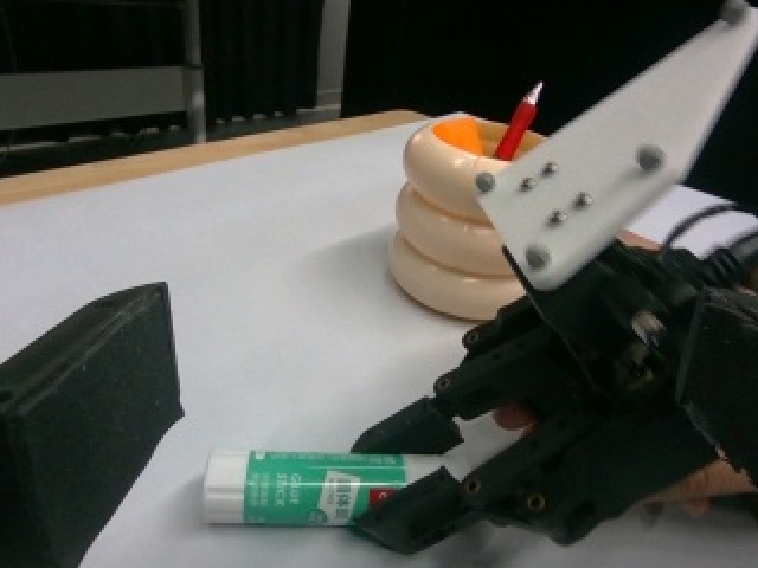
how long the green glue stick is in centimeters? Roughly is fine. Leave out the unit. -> 7
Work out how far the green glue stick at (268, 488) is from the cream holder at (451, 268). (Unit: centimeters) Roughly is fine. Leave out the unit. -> 17
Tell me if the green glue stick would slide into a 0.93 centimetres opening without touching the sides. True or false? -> False
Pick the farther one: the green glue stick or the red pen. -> red pen
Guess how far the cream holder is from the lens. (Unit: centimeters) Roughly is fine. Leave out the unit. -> 30
